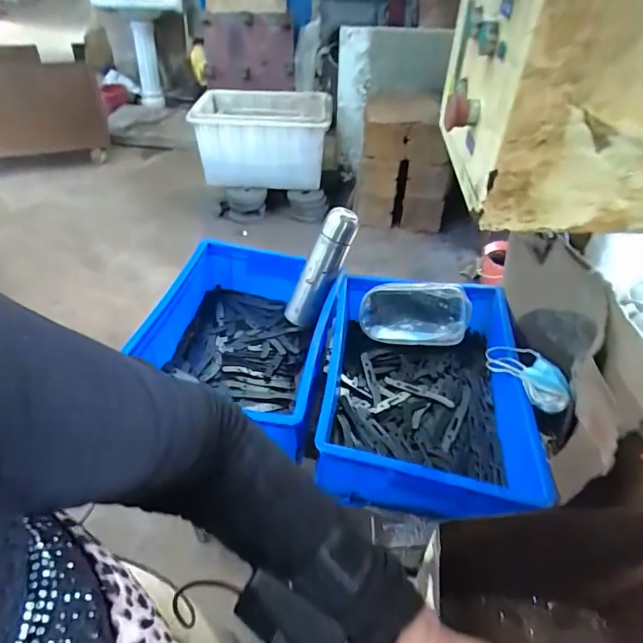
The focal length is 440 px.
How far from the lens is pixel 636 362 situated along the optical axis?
1.493 feet

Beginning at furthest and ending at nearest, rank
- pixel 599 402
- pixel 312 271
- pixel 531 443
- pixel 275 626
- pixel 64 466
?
pixel 312 271, pixel 531 443, pixel 599 402, pixel 275 626, pixel 64 466

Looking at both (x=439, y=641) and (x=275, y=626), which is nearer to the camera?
(x=275, y=626)

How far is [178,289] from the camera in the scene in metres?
0.790

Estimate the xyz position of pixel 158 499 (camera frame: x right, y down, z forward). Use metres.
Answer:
(-0.109, 0.119, 0.292)

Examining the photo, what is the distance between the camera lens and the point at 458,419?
721 mm

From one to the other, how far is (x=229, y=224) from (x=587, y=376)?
6.816ft

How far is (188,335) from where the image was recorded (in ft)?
2.762

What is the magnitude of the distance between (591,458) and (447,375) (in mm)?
312

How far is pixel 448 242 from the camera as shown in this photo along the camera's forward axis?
210.2 centimetres

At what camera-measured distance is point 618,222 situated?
18.12 inches

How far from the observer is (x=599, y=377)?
48.6 centimetres

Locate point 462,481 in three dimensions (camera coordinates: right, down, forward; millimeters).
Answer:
(173, 197, 538)

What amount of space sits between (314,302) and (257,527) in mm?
557

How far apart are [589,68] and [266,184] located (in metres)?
2.040

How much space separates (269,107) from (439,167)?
33.70 inches

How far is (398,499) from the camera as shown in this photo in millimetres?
597

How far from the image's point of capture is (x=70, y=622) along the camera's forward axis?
0.572 ft

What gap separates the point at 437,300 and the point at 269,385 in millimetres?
341

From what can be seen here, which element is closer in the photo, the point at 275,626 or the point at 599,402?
the point at 275,626

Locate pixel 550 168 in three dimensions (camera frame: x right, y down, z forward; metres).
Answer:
(0.221, -0.148, 0.422)

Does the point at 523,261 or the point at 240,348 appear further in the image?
the point at 240,348

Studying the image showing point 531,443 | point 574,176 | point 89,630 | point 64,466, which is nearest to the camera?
point 89,630
